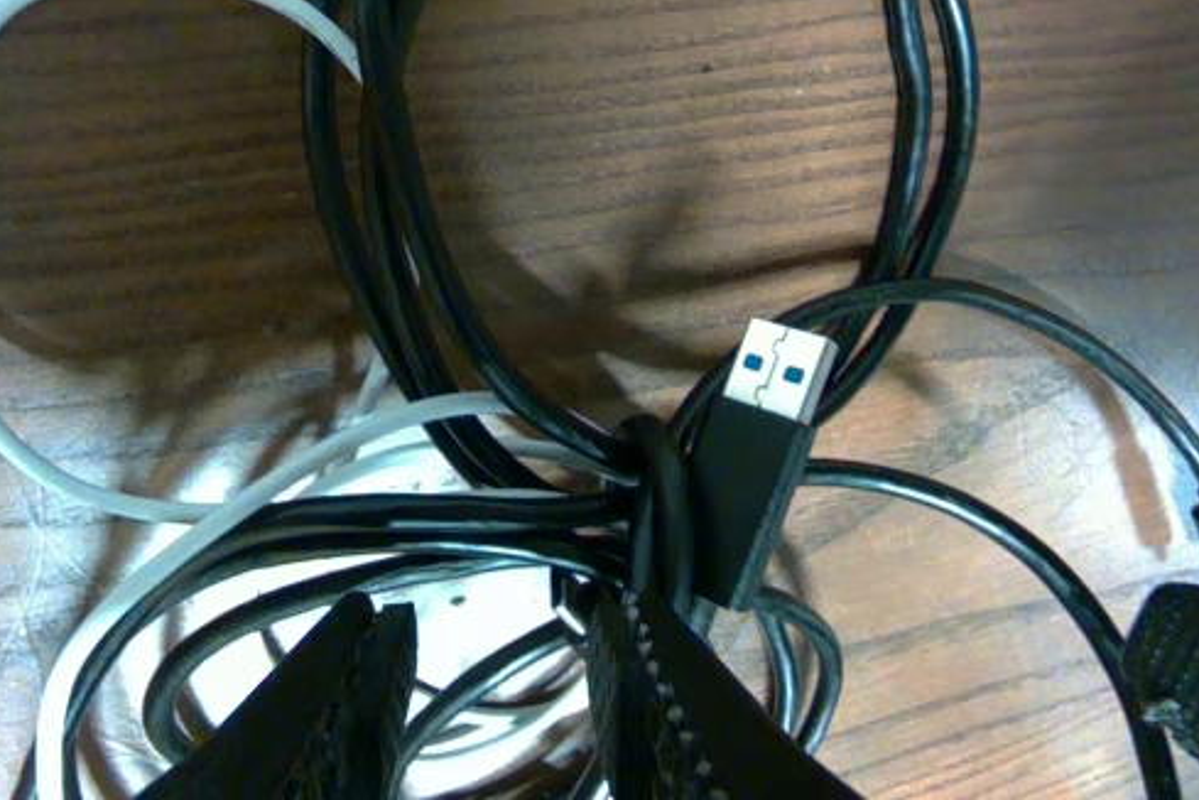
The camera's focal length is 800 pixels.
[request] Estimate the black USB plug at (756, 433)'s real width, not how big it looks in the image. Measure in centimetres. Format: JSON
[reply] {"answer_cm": 1.5}
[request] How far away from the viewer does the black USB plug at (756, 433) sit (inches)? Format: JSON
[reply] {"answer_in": 4.4}
